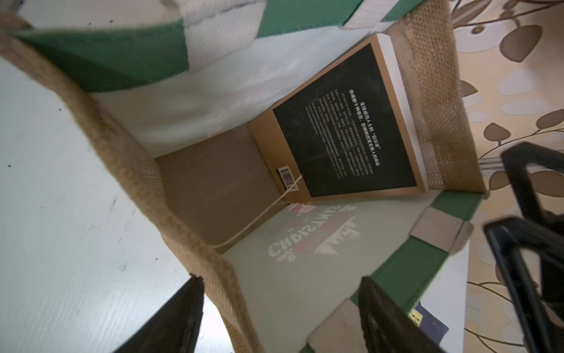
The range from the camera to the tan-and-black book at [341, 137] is 22.8 cm.
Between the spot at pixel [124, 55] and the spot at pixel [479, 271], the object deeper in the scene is the spot at pixel [479, 271].
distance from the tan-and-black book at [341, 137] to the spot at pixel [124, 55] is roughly 20.2 cm
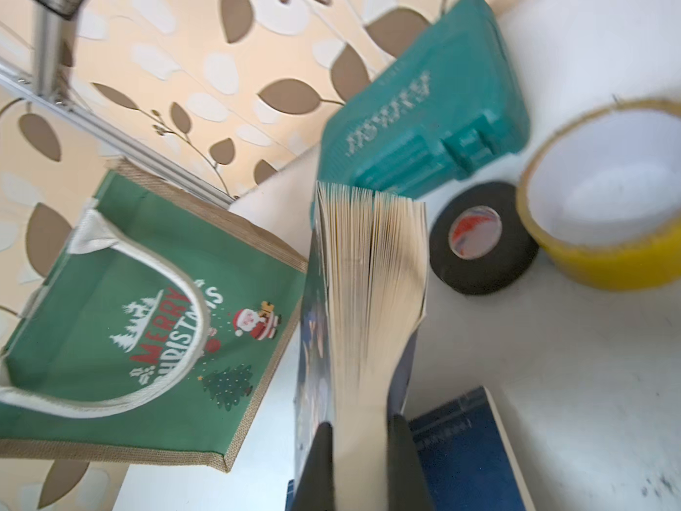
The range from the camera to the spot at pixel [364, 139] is 37.3 cm.
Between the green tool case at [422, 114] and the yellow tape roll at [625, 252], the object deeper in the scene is the green tool case.
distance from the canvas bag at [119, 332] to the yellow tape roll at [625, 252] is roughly 39.7 cm
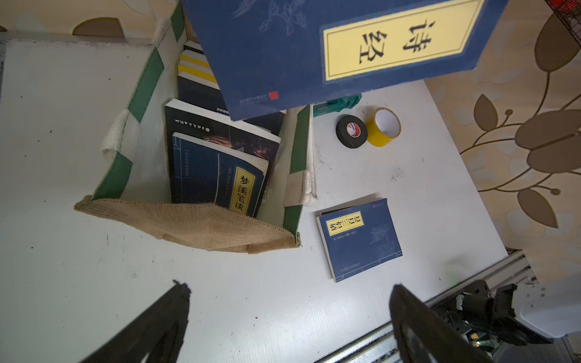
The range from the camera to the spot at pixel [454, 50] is 13.8 cm.
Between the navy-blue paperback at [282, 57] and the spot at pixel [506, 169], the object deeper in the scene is the spot at pixel [506, 169].
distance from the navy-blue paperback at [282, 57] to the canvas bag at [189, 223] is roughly 16.3 cm
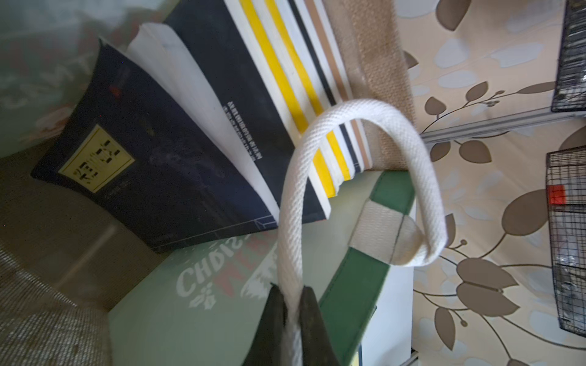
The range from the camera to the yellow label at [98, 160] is 16.1 cm.
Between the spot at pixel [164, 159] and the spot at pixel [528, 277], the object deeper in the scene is the spot at pixel [528, 277].
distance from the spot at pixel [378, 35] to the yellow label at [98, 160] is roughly 22.4 cm
